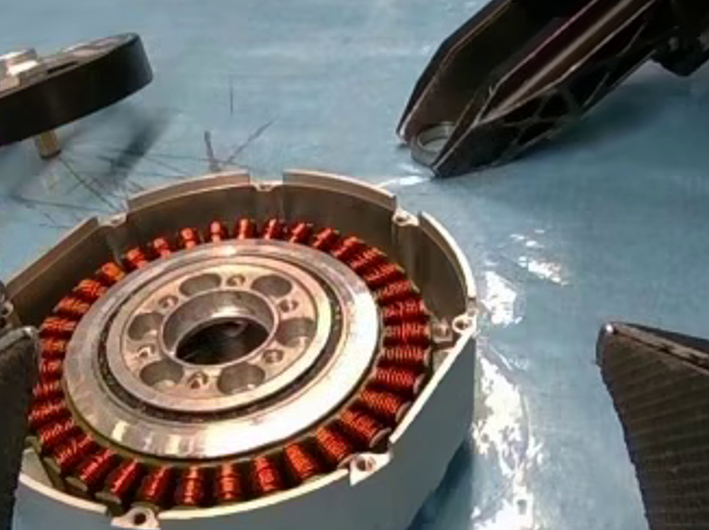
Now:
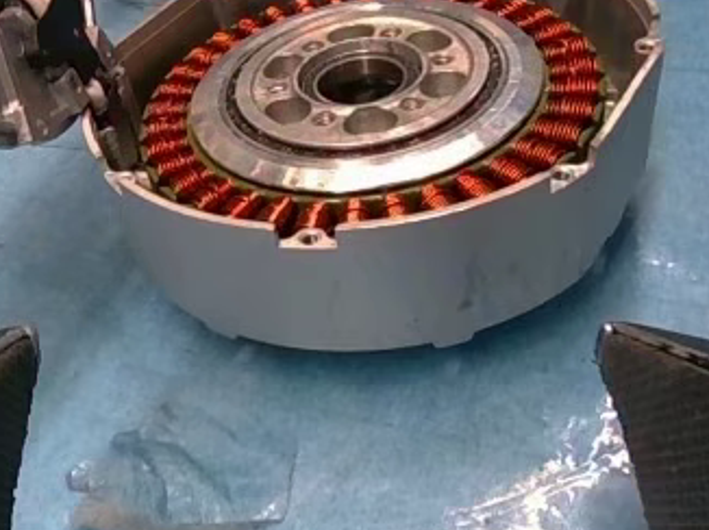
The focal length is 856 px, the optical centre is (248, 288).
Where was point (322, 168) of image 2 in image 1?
[184, 433]
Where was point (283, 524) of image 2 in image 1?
out of view
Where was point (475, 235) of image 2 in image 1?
[318, 499]
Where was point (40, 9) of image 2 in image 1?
out of view
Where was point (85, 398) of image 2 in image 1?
out of view
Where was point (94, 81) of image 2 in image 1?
out of view
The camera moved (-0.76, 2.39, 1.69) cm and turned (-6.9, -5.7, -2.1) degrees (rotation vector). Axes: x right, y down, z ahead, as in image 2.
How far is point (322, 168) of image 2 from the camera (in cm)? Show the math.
Same point in image 1: (184, 433)
Lens distortion: small
With the camera's turn undone = (184, 433) rotated by (6.9, 5.7, 2.1) degrees = (266, 327)
Parallax in y = 327 - 168 = 159 px
Pixels from centre = 327 - 288 = 39 px
Depth = (focal length * move down - pixels from centre * move ahead) / parallax = (856 * 2.39 - 39 * 1.69) / 159 = (2045.84 - 65.91) / 159 = 1979.93 / 159 = 12.5 cm
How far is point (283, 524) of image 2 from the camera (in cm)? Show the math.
Same point in image 1: out of view, so can't triangulate
Depth ≈ 11.9 cm
